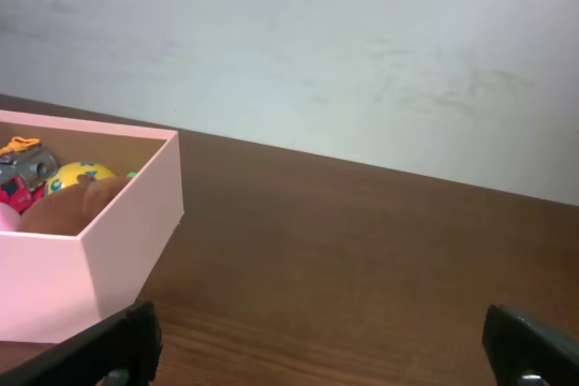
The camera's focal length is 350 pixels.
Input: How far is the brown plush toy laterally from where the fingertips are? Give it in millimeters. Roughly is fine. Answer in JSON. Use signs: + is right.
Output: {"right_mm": -209}
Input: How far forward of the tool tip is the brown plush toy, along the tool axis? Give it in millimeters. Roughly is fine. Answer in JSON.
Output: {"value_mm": 166}
